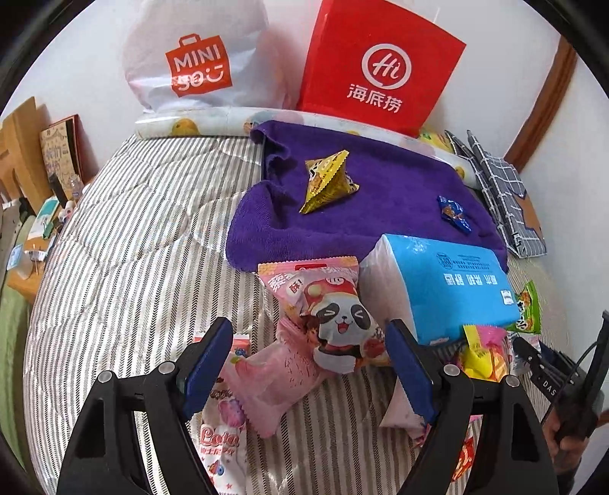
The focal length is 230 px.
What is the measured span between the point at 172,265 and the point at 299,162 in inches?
7.80

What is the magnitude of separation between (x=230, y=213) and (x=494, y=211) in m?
0.47

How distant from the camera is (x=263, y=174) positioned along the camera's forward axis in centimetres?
20.8

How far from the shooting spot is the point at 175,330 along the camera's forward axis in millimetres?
143

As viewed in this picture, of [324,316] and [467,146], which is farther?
[467,146]

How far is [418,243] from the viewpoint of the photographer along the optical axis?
0.16 m

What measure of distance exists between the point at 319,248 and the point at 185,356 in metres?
0.12

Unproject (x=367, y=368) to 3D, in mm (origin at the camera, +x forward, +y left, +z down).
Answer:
(160, -44, 83)

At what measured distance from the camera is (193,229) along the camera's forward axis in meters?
0.20

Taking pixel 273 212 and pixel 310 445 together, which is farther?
pixel 273 212

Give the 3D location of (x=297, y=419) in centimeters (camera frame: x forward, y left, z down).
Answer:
(12.7, 0.7, 10.5)

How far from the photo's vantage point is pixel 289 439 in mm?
118

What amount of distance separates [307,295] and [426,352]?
2.88 inches

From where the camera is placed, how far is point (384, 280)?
0.535ft

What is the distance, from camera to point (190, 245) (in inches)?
7.33

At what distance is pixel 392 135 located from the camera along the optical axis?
12.82 inches

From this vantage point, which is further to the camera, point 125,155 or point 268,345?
point 125,155

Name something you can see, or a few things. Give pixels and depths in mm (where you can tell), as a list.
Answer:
- red paper bag (380, 64): 258 mm
- pink panda packet (335, 316): 120 mm
- white Miniso bag (194, 57)
- pale pink packet (274, 385): 115 mm
- striped bed cover (133, 228): 179 mm
- small blue candy (455, 213): 291 mm
